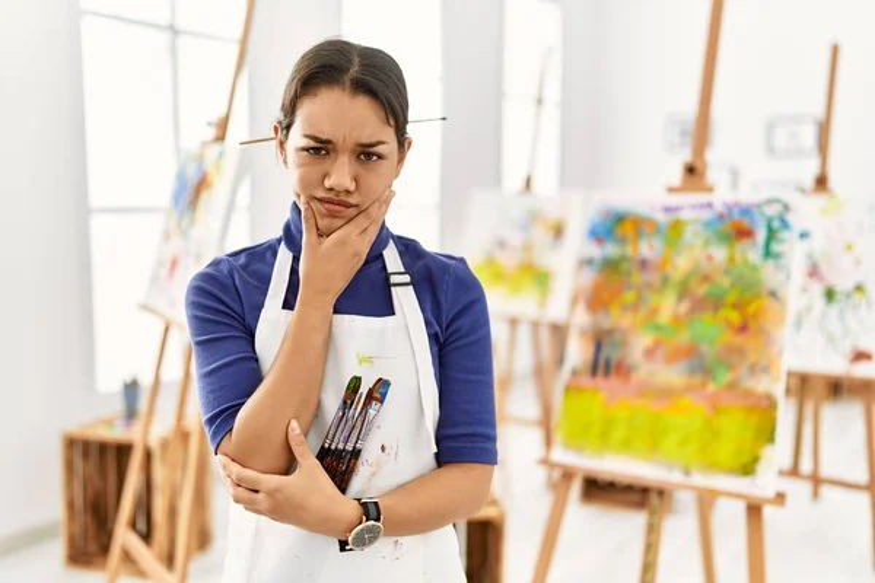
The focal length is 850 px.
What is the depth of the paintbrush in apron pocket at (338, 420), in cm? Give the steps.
Endpoints: (359, 376), (320, 463)
Physical size ≈ 12.0 cm
Apparent size = sqrt((359 - 320)^2 + (463 - 376)^2) = 95 px
Distance = focal length * physical size / apparent size = 850 * 12.0 / 95 = 107.4 cm
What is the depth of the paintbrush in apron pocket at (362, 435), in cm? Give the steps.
Endpoints: (383, 378), (337, 487)
Physical size ≈ 15.1 cm
Apparent size = sqrt((383 - 337)^2 + (487 - 378)^2) = 118 px
Distance = focal length * physical size / apparent size = 850 * 15.1 / 118 = 108.8 cm
